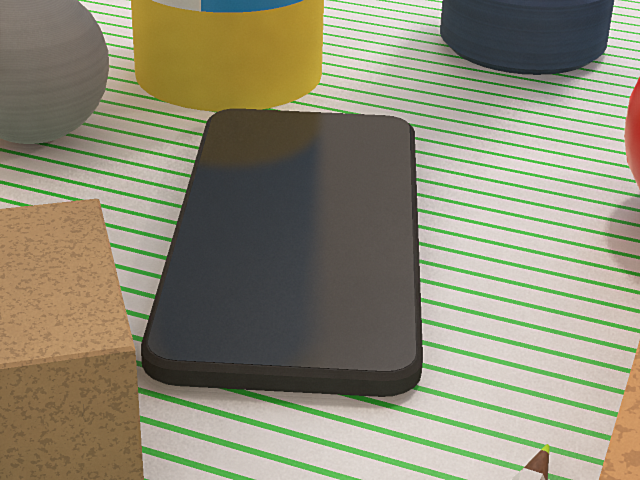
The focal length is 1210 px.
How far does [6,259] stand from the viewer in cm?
29.5

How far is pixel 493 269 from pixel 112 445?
144 millimetres

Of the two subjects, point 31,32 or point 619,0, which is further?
point 619,0

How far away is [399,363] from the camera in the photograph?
318 millimetres

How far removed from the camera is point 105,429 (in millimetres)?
276

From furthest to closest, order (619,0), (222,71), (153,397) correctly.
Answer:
1. (619,0)
2. (222,71)
3. (153,397)

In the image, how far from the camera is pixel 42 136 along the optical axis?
42.0cm

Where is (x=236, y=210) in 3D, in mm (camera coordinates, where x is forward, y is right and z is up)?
(383, -26, 9)

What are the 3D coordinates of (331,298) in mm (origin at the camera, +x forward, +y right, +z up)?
(343, 3, -17)

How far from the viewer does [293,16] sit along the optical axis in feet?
1.488

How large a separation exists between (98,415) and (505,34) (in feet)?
0.913

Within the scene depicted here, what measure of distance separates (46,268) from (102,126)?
0.165m

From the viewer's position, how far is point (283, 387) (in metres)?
0.317

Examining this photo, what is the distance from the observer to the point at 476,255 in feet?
1.246

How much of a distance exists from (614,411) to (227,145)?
17.0 centimetres

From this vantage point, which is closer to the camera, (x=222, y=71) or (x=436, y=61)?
(x=222, y=71)

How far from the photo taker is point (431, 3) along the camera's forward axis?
1.861 ft
